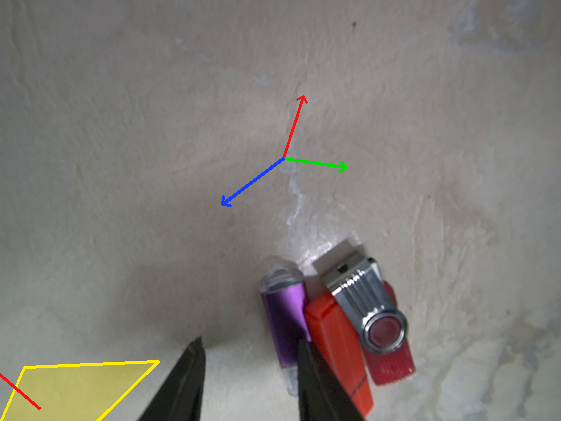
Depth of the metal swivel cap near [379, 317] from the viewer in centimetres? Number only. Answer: 9.1
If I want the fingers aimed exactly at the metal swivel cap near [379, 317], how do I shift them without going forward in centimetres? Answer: right: 4.6, up: 1.5
